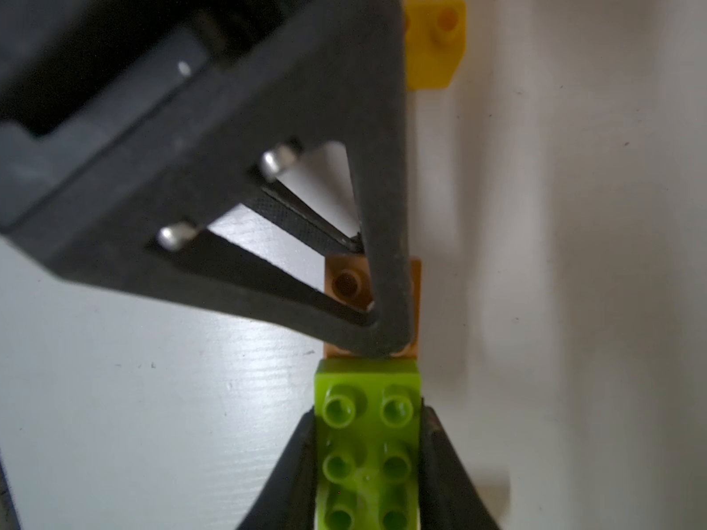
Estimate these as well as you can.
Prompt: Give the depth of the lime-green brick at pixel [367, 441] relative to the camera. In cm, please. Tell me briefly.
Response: In this image, the depth of the lime-green brick at pixel [367, 441] is roughly 8.5 cm.

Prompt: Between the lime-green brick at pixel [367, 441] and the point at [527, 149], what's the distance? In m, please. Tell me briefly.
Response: Going straight from the lime-green brick at pixel [367, 441] to the point at [527, 149] covers 0.131 m.

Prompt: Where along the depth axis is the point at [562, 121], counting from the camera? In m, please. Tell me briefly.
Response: Seen from the camera, the point at [562, 121] lies at a depth of 0.131 m.

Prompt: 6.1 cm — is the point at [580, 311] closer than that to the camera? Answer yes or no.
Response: No

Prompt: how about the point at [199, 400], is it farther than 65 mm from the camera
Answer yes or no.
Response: Yes

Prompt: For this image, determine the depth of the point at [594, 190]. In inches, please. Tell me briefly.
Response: Along the camera's viewing axis, the point at [594, 190] is 5.3 in out.

